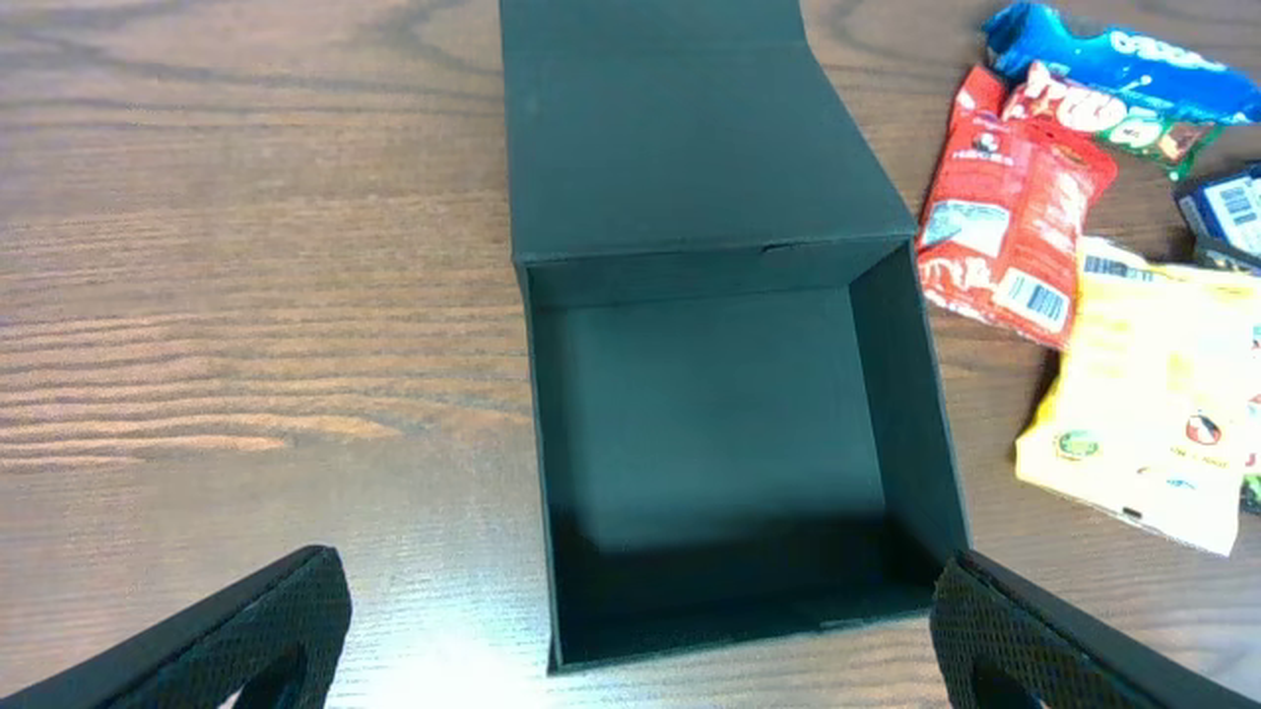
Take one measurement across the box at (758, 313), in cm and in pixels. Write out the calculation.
True size ≈ 21.2 cm
Edge pixels: (531, 335), (921, 298)
Size in pixels = √((921 − 531)² + (335 − 298)²) = 392 px
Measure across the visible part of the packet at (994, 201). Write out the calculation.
True size ≈ 9.1 cm
Edge pixels: (935, 184), (1081, 226)
Size in pixels = √((1081 − 935)² + (226 − 184)²) = 152 px
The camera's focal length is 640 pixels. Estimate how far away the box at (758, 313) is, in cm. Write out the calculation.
Distance = focal length × true size / size in pixels = 640 × 21.2 / 392 = 34.6 cm
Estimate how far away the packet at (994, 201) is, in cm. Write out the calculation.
Distance = focal length × true size / size in pixels = 640 × 9.1 / 152 = 38.3 cm
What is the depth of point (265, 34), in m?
0.393
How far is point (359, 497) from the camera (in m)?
0.348
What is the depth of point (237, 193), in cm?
37.3
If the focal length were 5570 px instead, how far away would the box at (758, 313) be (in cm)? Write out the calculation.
Distance = focal length × true size / size in pixels = 5570 × 21.2 / 392 = 301.2 cm
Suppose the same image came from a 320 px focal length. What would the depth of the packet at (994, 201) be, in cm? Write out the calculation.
Distance = focal length × true size / size in pixels = 320 × 9.1 / 152 = 19.2 cm
